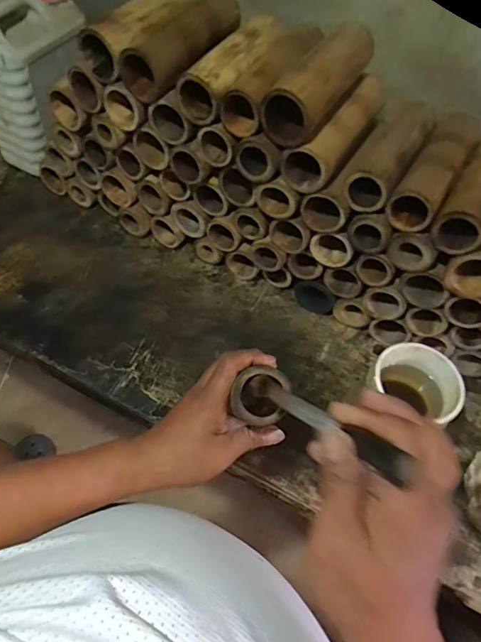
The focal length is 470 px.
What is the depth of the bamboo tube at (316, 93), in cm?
50.7
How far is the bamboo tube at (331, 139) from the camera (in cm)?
55.1
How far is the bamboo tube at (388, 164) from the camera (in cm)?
54.6
